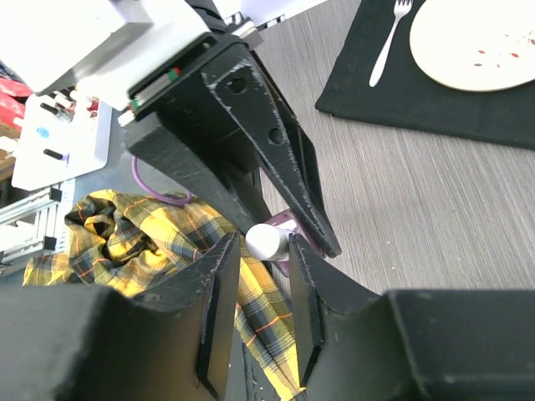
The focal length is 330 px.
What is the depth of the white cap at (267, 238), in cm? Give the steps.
Actual size ≈ 1.5 cm
Endpoints: (264, 259), (269, 225)
Size in the image = sqrt((269 - 264)^2 + (259 - 225)^2) = 34 px
Distance = focal length * actual size / size in the image = 330 * 1.5 / 34 = 14.6 cm
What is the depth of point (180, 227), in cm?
48.3
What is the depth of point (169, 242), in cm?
46.7
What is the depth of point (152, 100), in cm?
14.6
